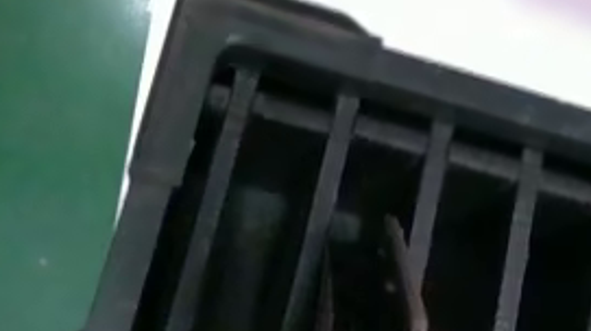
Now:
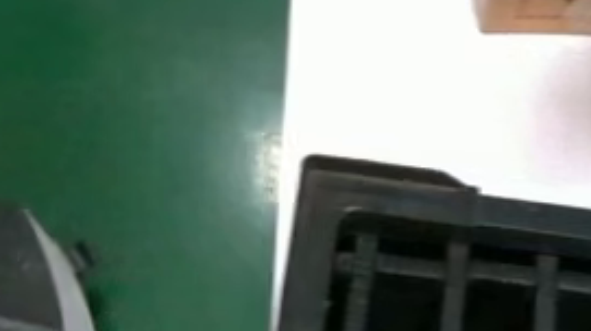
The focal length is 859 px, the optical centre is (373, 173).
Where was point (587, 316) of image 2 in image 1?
[471, 191]
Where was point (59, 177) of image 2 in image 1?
out of view
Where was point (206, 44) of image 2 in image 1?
out of view
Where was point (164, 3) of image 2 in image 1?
out of view
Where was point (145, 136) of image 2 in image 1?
out of view
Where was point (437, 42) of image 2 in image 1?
out of view
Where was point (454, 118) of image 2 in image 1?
out of view
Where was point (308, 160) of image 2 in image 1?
out of view
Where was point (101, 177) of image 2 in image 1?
out of view
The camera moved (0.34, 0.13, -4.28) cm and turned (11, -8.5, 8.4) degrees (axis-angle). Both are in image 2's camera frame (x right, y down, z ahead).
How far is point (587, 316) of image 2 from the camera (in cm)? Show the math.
Match in image 1: (471, 191)
Lens distortion: small
With the camera's turn undone = (471, 191) rotated by (-11, 8.5, -8.4) degrees = (621, 336)
Parallax in x = 621 - 587 = 34 px
Pixels from centre = 621 - 373 = 248 px
Depth = (focal length · move right - pixels from centre · move ahead) / parallax = (859 · 0.34 - 248 · (-4.28)) / 34 = (292.06 - (-1061.44)) / 34 = 1353.5 / 34 = 39.8 cm
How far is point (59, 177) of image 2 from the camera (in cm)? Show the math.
Match in image 1: out of view, so can't triangulate
Depth by eye ≈ 125.3 cm
